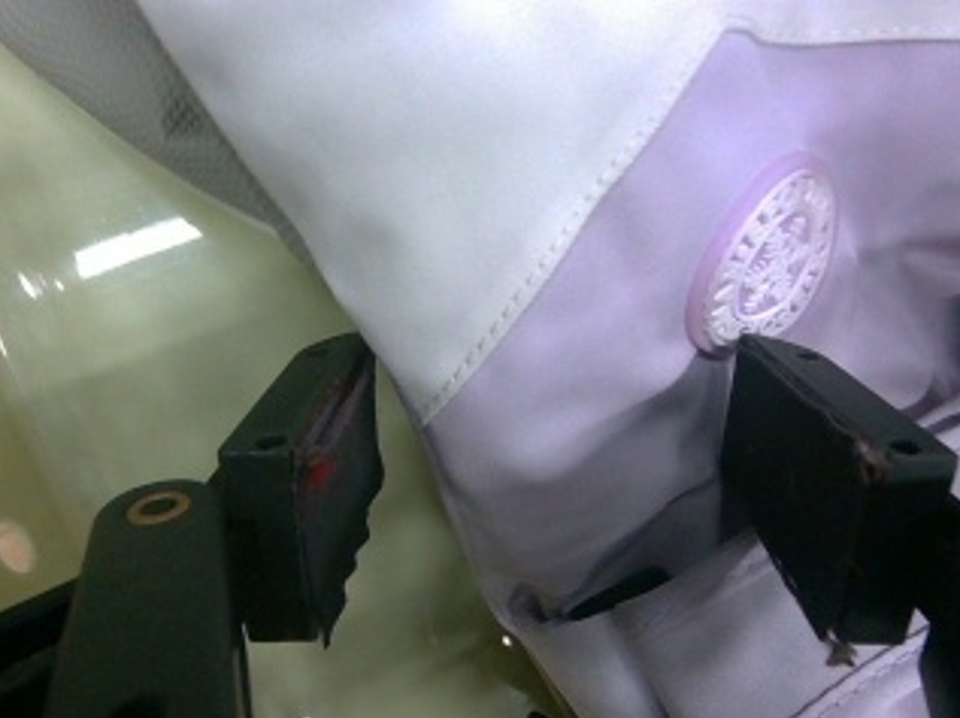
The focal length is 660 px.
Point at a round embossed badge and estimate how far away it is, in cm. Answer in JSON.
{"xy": [764, 265], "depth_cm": 8.4}
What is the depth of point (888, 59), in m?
0.079
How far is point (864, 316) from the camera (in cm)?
9.6
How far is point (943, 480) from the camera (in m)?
0.061
